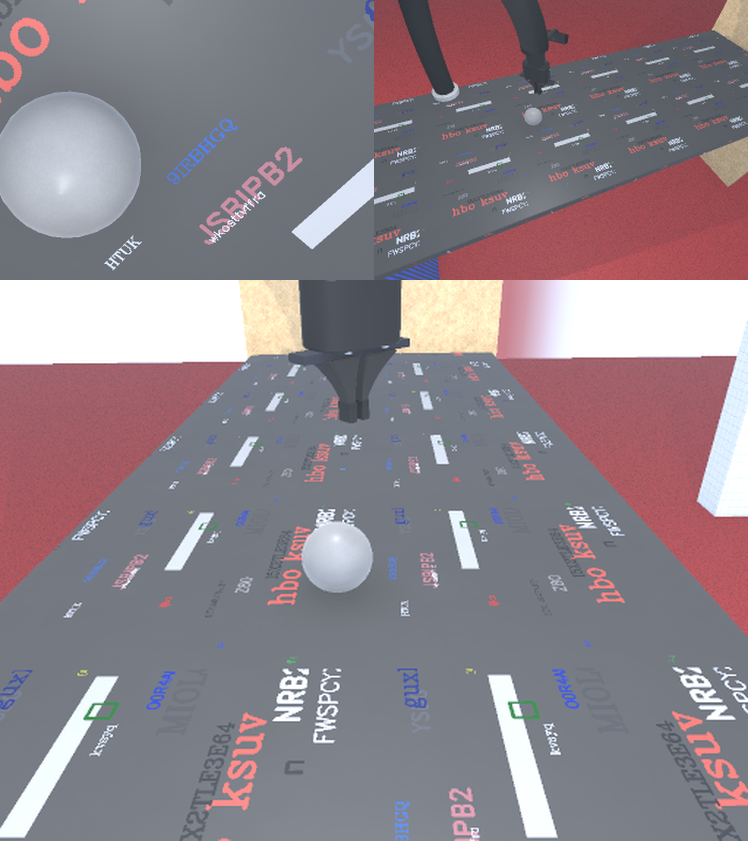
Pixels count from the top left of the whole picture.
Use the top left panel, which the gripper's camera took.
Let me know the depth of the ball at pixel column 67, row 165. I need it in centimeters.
~20.3 centimeters

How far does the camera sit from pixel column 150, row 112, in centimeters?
~25.6 centimeters

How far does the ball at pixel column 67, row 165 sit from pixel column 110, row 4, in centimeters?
~7.2 centimeters

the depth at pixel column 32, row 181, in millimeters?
~204 millimeters

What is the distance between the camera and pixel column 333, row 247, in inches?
~11.3 inches

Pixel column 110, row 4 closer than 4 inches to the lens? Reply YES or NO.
NO

